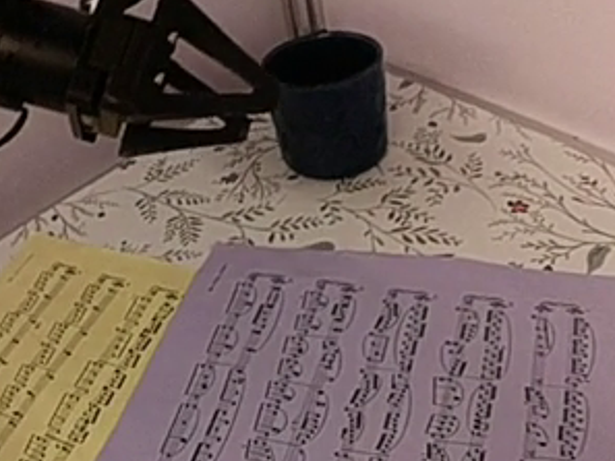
Q1. In three-dimensional space, how far apart are the sheet seen at [435, 418] and the dark blue cup seen at [330, 116]? (in cm)
A1. 22.7

Q2. narrower than 5 centimetres, the dark blue cup seen at [330, 116]?
A2. No.

